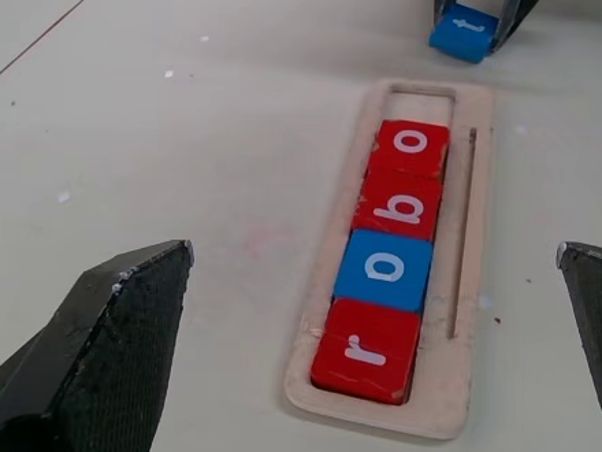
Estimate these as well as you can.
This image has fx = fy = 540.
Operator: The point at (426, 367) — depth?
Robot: approx. 17.1 cm
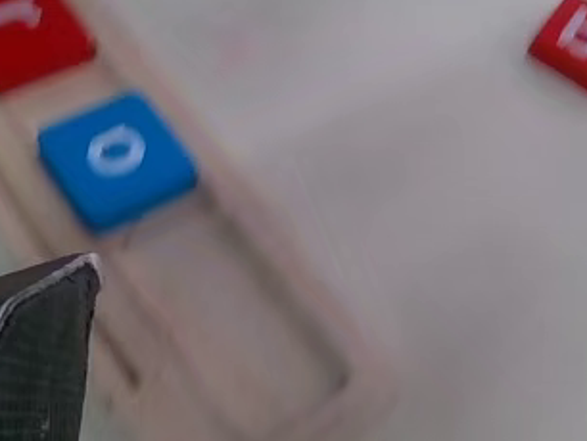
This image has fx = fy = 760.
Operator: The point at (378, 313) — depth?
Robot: approx. 19.6 cm
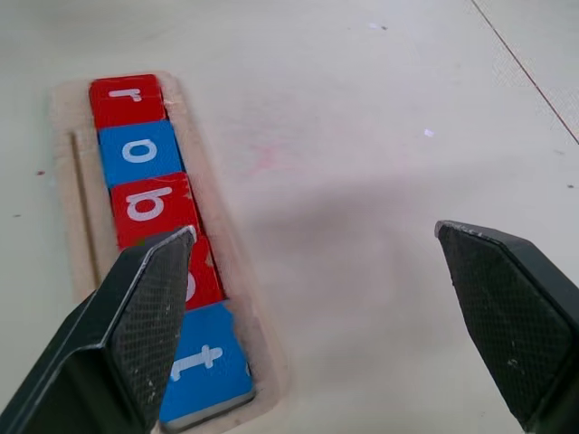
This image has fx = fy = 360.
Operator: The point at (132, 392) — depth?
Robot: approx. 6.2 cm
